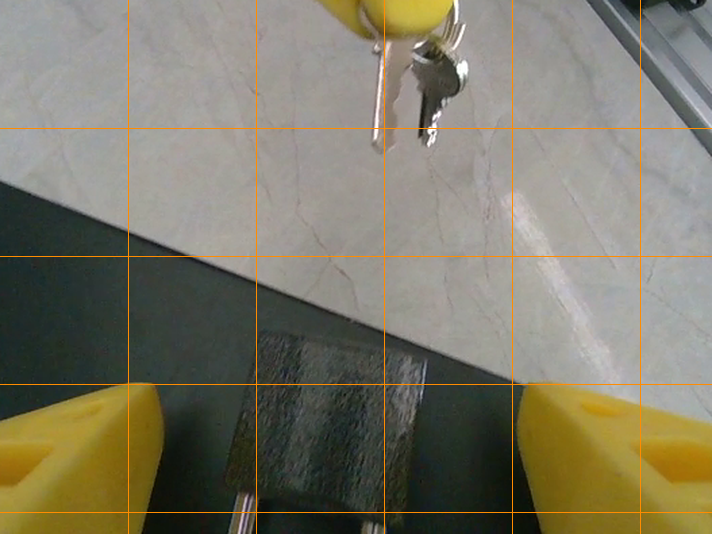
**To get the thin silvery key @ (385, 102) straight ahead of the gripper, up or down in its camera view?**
up

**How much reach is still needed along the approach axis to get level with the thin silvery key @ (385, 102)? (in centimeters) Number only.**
3.8

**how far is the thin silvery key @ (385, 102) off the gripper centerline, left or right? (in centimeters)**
right: 0.9

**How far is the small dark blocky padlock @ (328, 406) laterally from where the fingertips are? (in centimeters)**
left: 0.2

